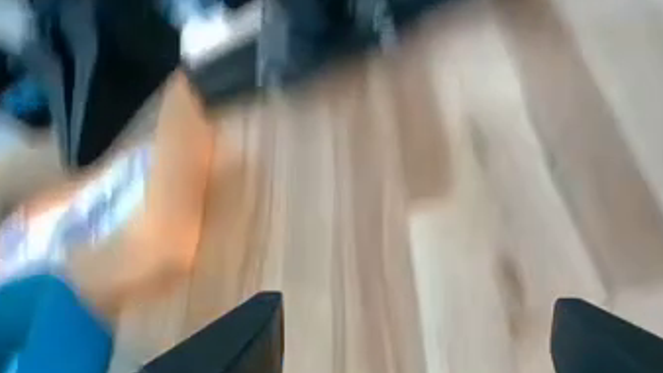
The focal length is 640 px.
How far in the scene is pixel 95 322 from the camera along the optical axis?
427mm

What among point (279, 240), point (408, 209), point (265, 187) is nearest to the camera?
point (408, 209)

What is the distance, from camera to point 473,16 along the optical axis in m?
0.493

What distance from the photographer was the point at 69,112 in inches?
11.88

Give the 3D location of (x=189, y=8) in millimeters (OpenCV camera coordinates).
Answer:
(-68, -86, 318)

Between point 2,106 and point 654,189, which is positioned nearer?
point 654,189

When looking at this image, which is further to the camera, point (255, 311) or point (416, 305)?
point (416, 305)

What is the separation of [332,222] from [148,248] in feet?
0.424

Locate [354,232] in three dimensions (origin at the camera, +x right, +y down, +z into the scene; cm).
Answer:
(1.5, 2.9, 40.0)

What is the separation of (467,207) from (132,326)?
24.7 cm

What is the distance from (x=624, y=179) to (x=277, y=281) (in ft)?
0.701

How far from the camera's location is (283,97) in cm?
55.2

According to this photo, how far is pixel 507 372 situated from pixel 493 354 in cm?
1.2

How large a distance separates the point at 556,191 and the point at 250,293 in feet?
0.655

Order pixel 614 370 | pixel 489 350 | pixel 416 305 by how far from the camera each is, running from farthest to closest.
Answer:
1. pixel 416 305
2. pixel 489 350
3. pixel 614 370

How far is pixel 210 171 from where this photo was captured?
20.70 inches

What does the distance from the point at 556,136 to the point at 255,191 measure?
0.723 ft

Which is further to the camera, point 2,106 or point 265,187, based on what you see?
point 265,187

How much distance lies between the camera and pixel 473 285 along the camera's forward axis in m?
0.329

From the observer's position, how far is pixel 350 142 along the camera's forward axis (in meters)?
0.465

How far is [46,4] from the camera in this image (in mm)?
315

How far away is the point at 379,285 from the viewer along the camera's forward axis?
0.361 m

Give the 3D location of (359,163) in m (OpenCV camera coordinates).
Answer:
(0.020, -0.015, 0.441)
